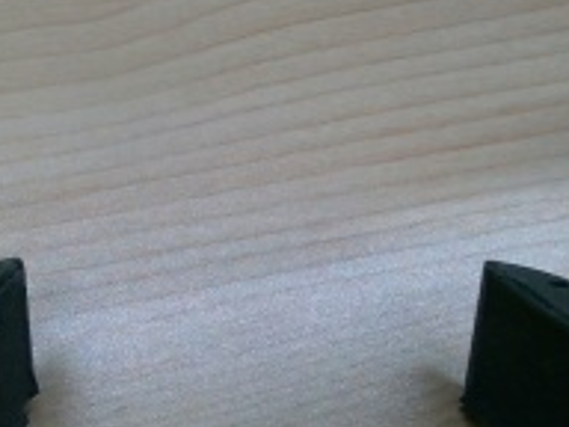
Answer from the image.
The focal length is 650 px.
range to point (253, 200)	125 mm.
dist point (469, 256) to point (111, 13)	95 mm.
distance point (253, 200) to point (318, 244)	15 mm.
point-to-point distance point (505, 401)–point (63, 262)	74 mm.
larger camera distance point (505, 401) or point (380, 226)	Point (380, 226).
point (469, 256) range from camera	124 mm.
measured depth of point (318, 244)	121 mm.
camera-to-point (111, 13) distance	149 mm.
